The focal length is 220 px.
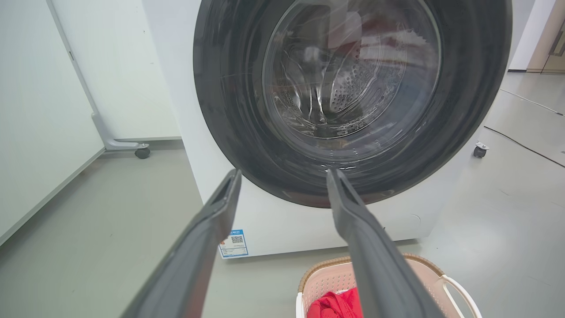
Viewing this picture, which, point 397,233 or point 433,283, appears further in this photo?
point 397,233

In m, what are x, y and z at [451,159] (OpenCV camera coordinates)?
(0.368, -0.022, 0.461)

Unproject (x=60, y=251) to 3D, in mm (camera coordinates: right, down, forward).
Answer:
(-646, 236, 591)

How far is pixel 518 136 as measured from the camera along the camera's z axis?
4.644 ft

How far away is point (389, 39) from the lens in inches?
13.97

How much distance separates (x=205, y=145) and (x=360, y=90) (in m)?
0.31

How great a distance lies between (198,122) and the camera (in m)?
0.37

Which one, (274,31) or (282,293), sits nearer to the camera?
(274,31)

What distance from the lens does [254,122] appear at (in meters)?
0.37

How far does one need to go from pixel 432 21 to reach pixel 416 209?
0.42 meters

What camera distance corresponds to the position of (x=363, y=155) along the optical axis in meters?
0.45

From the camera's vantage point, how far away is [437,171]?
0.48 metres

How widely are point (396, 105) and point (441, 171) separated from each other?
0.20 meters

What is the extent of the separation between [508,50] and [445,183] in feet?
0.96

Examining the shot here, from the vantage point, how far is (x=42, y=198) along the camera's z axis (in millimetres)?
701

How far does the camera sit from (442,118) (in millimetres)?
382

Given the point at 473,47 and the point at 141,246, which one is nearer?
the point at 473,47

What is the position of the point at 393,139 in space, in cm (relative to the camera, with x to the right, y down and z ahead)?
(22.2, -6.1, 42.9)

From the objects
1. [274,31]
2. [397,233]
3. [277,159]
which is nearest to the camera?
[274,31]

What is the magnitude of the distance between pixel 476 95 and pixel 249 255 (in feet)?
2.03

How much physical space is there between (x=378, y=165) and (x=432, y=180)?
0.16 meters

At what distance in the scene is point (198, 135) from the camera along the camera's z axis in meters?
0.38

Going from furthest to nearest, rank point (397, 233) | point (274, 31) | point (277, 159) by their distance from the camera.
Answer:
point (397, 233), point (277, 159), point (274, 31)
